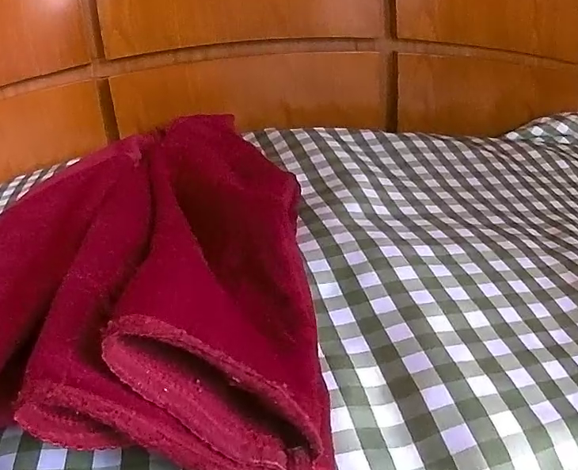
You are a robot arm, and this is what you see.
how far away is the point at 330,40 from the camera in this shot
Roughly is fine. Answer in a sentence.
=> In camera coordinates, the point at 330,40 has a depth of 63 centimeters.
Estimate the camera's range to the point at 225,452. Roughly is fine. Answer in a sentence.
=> From the lens, the point at 225,452 is about 17 centimeters away.
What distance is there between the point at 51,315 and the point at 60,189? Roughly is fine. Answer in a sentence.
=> The estimated distance from the point at 60,189 to the point at 51,315 is 24 centimeters.
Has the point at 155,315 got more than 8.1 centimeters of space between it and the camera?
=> Yes.
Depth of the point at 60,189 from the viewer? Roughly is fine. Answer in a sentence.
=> The z-distance from the camera to the point at 60,189 is 39 centimeters.
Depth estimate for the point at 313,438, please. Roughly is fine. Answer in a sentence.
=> The range from the camera to the point at 313,438 is 17 centimeters.
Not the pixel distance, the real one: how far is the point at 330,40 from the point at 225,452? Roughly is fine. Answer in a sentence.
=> Between the point at 330,40 and the point at 225,452, the distance is 59 centimeters.
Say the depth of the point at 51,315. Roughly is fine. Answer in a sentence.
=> Looking through the camera, the point at 51,315 is about 19 centimeters away.
